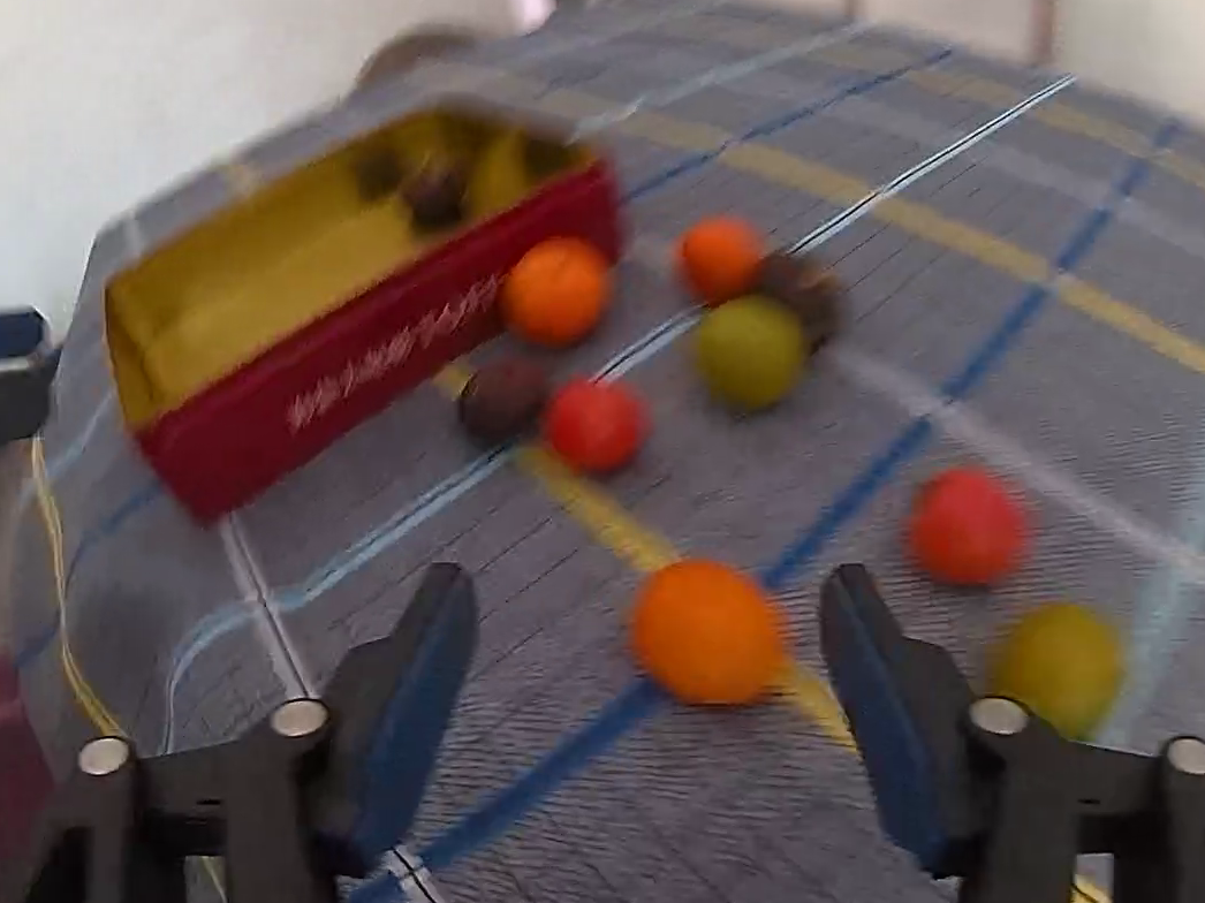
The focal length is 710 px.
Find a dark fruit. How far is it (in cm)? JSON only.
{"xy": [502, 399], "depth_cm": 23.9}
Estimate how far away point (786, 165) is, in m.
0.385
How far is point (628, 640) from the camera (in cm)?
18.9
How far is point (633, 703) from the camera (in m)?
0.175
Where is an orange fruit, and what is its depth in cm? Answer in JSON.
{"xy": [707, 628], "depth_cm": 16.2}
